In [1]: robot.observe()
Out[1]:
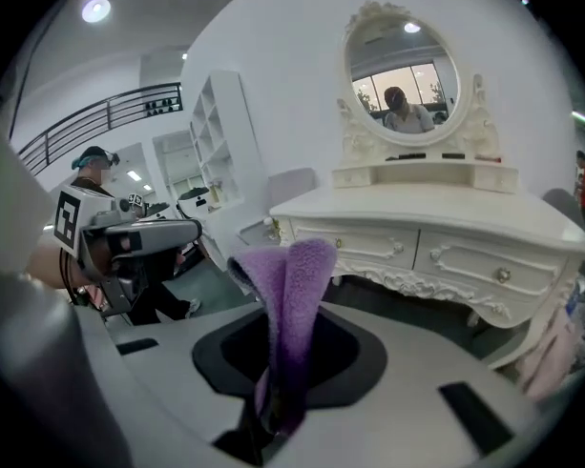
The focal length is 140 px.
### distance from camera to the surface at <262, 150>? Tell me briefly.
Approximately 104.7cm.

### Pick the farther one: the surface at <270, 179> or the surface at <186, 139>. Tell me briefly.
I'd go with the surface at <186, 139>.

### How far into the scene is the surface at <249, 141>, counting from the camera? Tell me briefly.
Roughly 101.5cm from the viewpoint.

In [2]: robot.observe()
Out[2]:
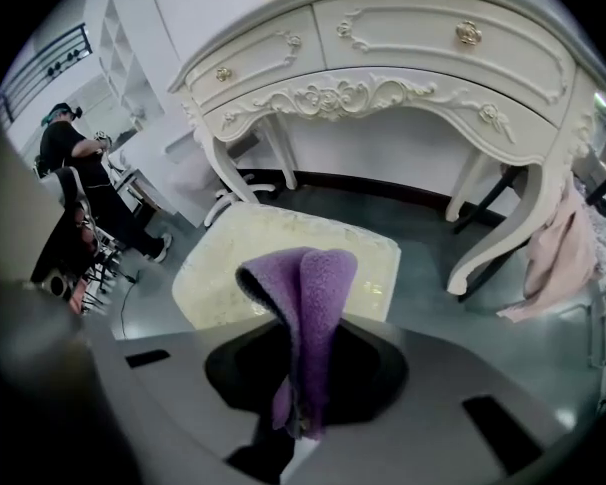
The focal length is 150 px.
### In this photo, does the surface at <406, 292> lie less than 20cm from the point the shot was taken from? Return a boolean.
False

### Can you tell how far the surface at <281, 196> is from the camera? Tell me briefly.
The camera is 100.0cm from the surface at <281, 196>.

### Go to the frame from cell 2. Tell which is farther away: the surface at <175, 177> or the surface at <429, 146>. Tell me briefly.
The surface at <175, 177>, it's more distant.

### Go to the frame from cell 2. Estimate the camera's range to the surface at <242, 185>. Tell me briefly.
I'd estimate 60.8cm.

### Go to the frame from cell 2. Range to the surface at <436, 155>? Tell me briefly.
Roughly 45.9cm from the viewpoint.

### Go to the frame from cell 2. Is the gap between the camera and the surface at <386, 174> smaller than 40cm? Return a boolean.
False

